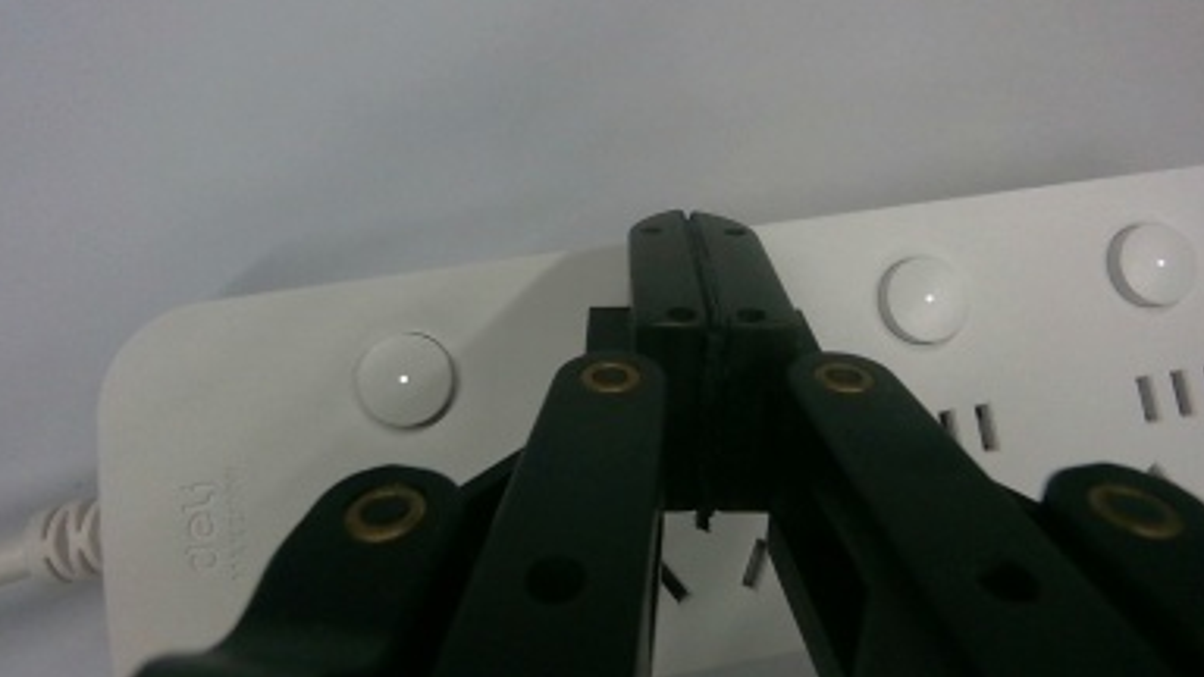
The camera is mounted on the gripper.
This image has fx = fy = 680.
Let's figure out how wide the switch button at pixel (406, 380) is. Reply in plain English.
Probably around 1.4 cm.
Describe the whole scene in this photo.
A dark two-fingered gripper reaches into view from the bottom, with its jaws closed together. Beneath it, a white power strip with round buttons and socket slots lies on a plain pale surface. A white cord leaves the strip at the left.
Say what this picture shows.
It shows a closed dark robot gripper over a white power strip on a plain light surface.
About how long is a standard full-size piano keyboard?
A standard 88-key piano keyboard is about 1.2 metres long.
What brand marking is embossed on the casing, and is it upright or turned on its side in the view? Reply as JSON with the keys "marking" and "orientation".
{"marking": "deli", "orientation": "turned on its side"}
